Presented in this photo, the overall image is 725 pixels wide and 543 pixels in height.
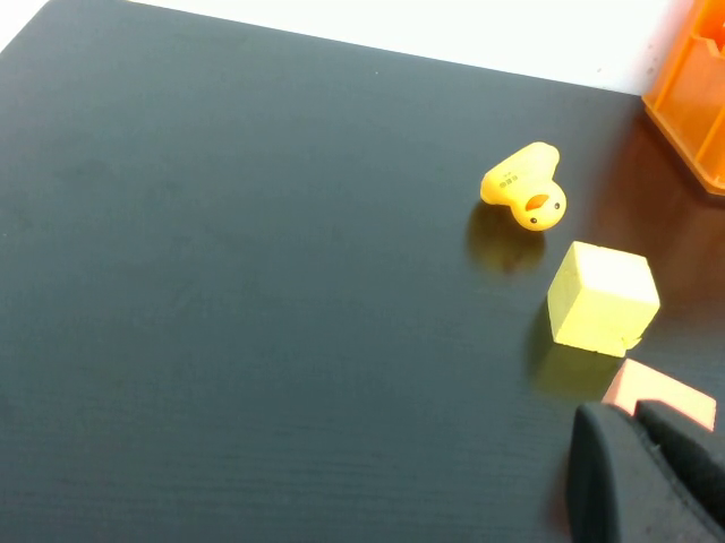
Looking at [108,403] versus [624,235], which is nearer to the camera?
[108,403]

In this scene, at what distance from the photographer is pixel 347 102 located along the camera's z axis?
0.485 m

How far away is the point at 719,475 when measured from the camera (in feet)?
0.285

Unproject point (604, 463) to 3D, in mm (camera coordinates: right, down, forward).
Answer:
(33, 24, 92)

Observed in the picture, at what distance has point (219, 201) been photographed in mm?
365

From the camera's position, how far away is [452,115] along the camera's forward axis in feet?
1.641

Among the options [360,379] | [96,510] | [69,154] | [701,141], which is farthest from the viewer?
[701,141]

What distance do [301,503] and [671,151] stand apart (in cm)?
42.3

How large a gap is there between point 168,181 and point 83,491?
7.43 inches

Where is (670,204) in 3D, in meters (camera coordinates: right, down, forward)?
(0.208, -0.052, 0.460)

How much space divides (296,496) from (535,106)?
1.318 ft

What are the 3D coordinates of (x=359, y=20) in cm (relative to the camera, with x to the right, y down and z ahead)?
(0.1, -21.2, 55.9)

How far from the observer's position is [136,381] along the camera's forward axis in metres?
0.266

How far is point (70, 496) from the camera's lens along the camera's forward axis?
0.226 metres

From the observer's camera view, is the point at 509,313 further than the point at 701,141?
No

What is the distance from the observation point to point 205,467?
0.243 meters

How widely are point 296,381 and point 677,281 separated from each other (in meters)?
0.238

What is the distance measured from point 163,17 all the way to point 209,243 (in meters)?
0.283

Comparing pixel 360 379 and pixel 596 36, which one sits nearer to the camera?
pixel 360 379

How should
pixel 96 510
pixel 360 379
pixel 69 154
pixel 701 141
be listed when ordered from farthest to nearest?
1. pixel 701 141
2. pixel 69 154
3. pixel 360 379
4. pixel 96 510

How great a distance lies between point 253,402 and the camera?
268 millimetres

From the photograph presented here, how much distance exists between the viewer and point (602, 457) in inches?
3.71

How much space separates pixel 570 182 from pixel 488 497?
0.264 metres
